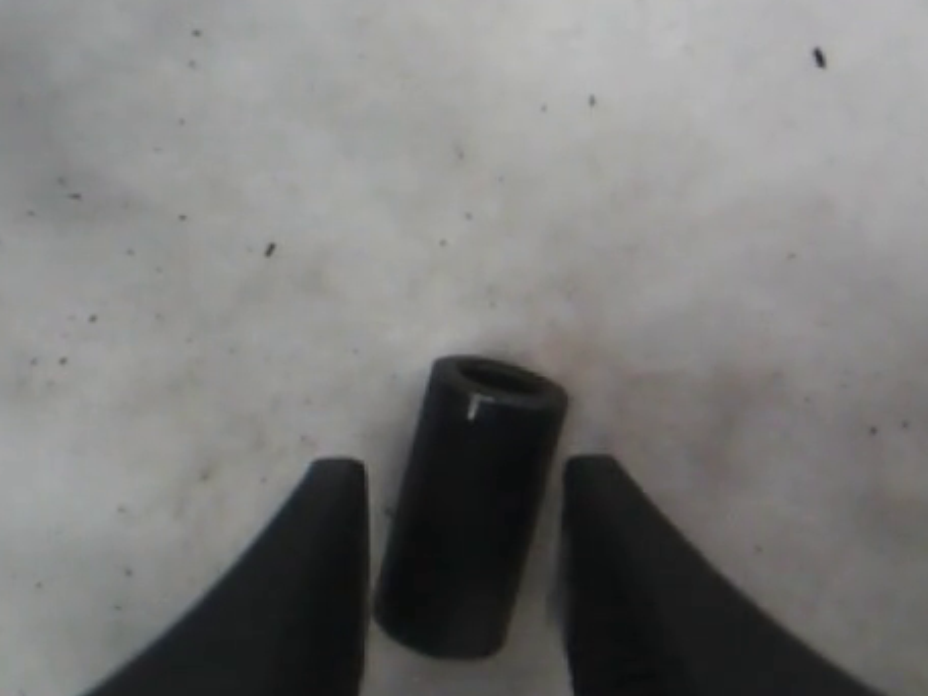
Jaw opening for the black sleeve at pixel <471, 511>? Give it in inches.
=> 0.7 in
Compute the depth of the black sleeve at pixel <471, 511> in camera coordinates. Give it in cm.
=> 12.0 cm
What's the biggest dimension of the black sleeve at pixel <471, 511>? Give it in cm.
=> 3.7 cm
